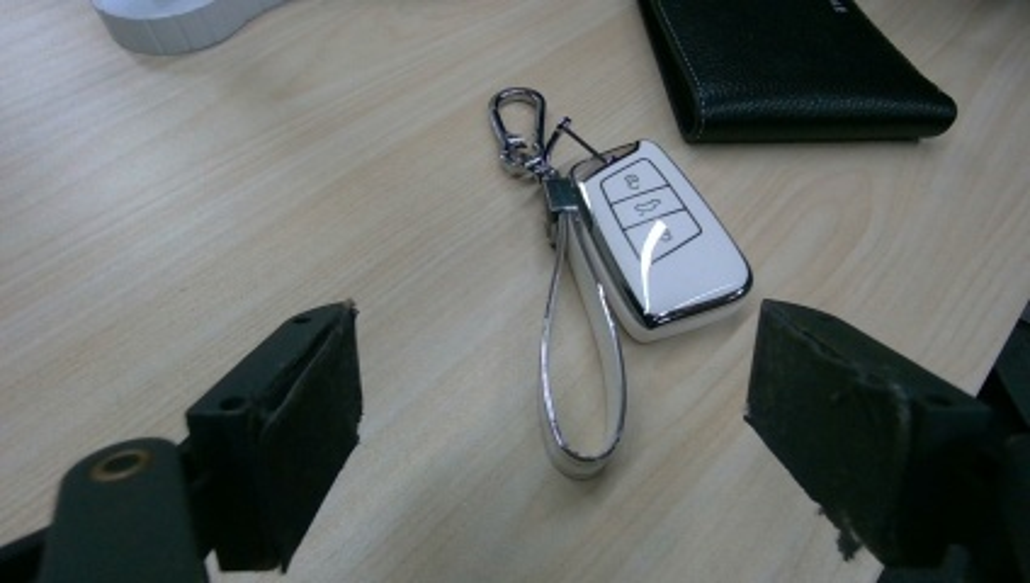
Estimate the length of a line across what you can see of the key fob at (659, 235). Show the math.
Physical size ≈ 3.8 cm
Endpoints: (597, 264), (710, 212)
Size in pixels = sqrt((710 - 597)^2 + (264 - 212)^2) = 124 px
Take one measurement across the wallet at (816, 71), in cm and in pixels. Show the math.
Physical size ≈ 9.4 cm
Endpoints: (661, 71), (917, 71)
Size in pixels = 917 - 661 = 256 px
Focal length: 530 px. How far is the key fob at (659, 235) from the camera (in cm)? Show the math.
Distance = focal length * physical size / size in pixels = 530 * 3.8 / 124 = 16.2 cm
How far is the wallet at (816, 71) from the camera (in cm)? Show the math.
Distance = focal length * physical size / size in pixels = 530 * 9.4 / 256 = 19.5 cm
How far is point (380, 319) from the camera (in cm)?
15.0
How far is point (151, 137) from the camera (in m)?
0.190
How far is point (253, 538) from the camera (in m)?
0.066
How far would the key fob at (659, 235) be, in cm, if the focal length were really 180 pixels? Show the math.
Distance = focal length * physical size / size in pixels = 180 * 3.8 / 124 = 5.5 cm
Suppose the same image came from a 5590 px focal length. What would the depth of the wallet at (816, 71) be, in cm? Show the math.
Distance = focal length * physical size / size in pixels = 5590 * 9.4 / 256 = 205.3 cm
